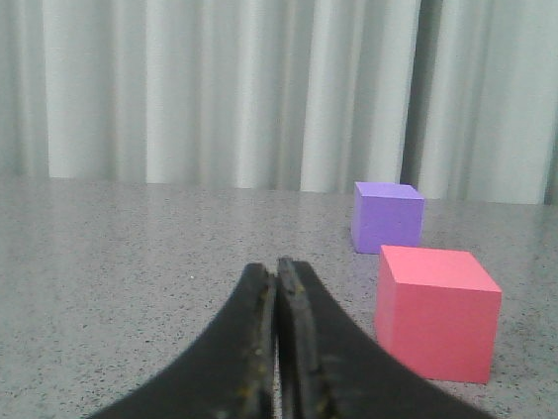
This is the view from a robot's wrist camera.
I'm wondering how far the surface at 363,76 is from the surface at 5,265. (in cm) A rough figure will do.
I get 51 cm.
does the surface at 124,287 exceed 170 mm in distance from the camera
Yes
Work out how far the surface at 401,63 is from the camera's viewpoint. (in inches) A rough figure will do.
Somewhere near 26 in.
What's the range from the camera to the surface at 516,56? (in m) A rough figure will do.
It's about 0.67 m away.
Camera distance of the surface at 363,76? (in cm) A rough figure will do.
Maybe 70 cm.
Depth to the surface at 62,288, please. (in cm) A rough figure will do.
Estimated at 39 cm.
